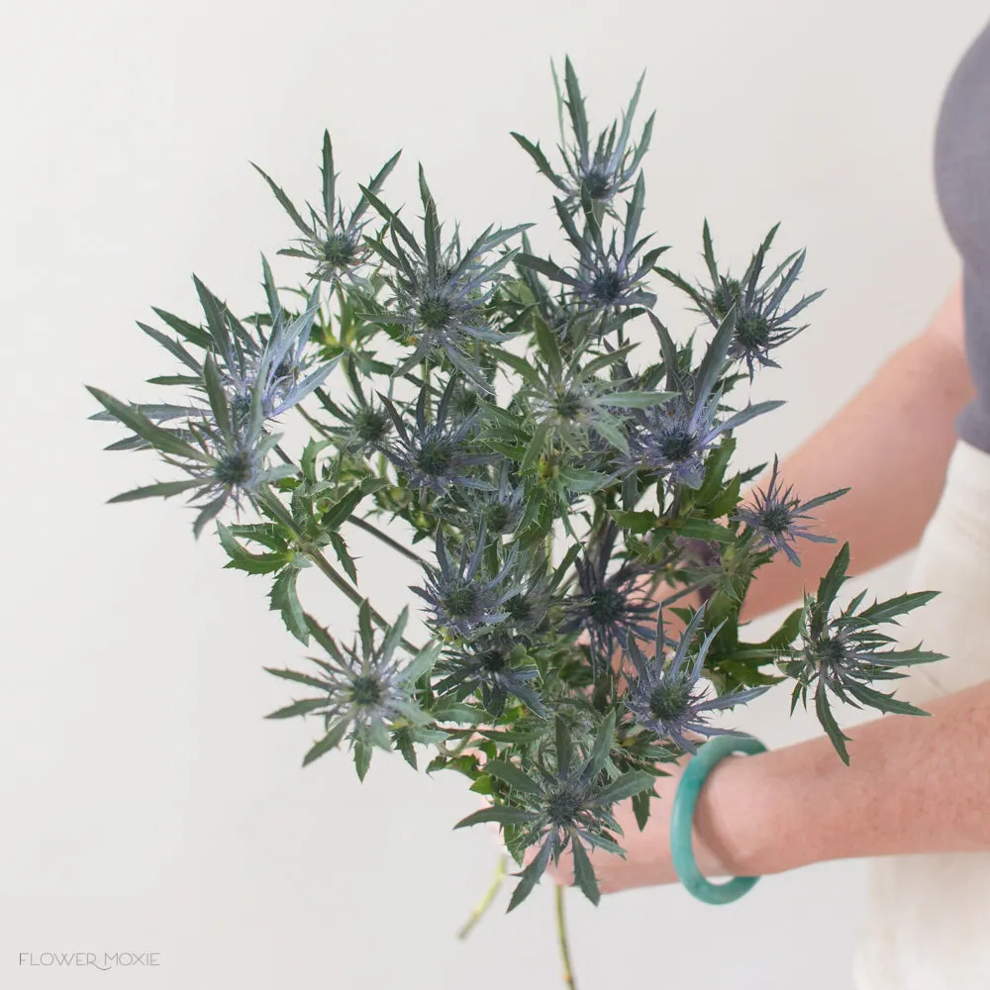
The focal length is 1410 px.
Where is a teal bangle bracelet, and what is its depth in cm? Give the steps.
Location: (686, 819)
Edge pixels: (698, 898), (712, 740)
Size in the image = sqrt((712 - 698)**2 + (898 - 740)**2) = 159 px
Real size ~ 8.1 cm
Depth = focal length * real size / size in the image = 1410 * 8.1 / 159 = 71.8 cm
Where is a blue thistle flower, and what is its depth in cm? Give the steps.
Location: (443, 288)
Edge pixels: (421, 165), (486, 393)
Size in the image = sqrt((486 - 421)**2 + (393 - 165)**2) = 237 px
Real size ~ 8.9 cm
Depth = focal length * real size / size in the image = 1410 * 8.9 / 237 = 52.9 cm
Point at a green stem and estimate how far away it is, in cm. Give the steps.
Location: (325, 562)
Edge pixels: (259, 491), (412, 651)
Size in the image = sqrt((412 - 259)**2 + (651 - 491)**2) = 221 px
Real size ~ 8.1 cm
Depth = focal length * real size / size in the image = 1410 * 8.1 / 221 = 51.7 cm
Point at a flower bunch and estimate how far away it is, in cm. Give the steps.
Location: (512, 493)
Edge pixels: (256, 166), (844, 754)
Size in the image = sqrt((844 - 256)**2 + (754 - 166)**2) = 832 px
Real size ~ 31.9 cm
Depth = focal length * real size / size in the image = 1410 * 31.9 / 832 = 54.1 cm
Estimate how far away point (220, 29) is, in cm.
85.1
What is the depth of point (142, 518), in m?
0.91
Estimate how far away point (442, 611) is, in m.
0.53
